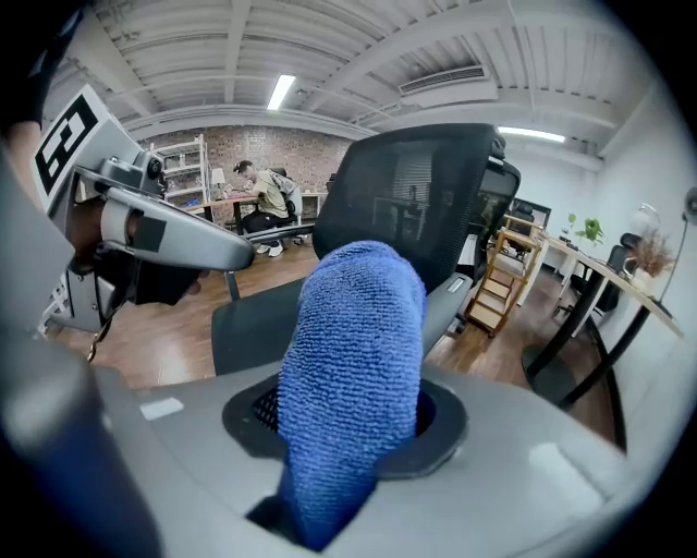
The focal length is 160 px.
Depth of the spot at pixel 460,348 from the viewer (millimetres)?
It's roughly 843mm from the lens.

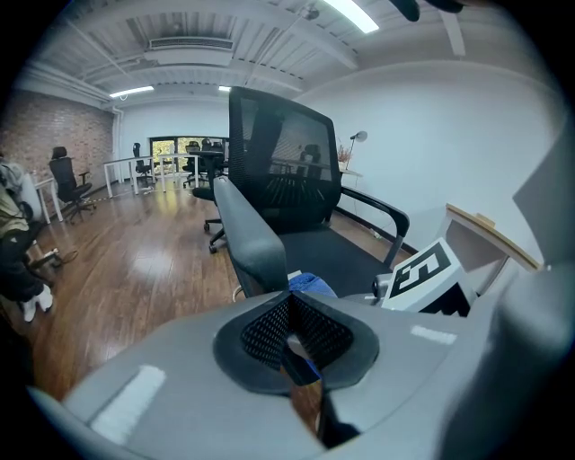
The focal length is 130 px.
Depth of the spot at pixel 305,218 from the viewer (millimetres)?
It's roughly 586mm from the lens.

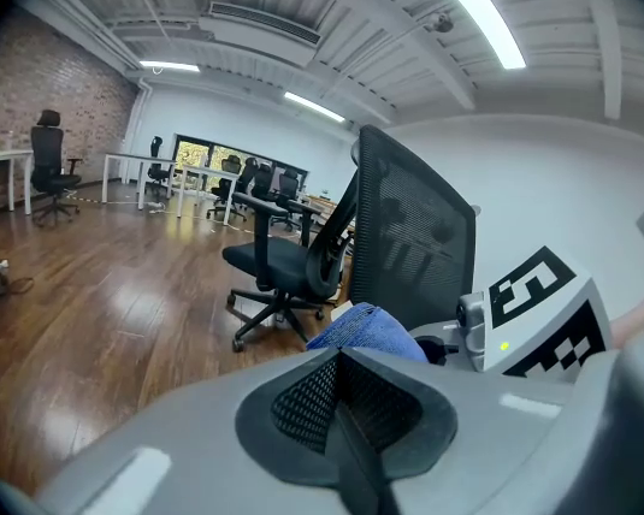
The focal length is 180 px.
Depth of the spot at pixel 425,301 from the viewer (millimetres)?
It's roughly 334mm from the lens.

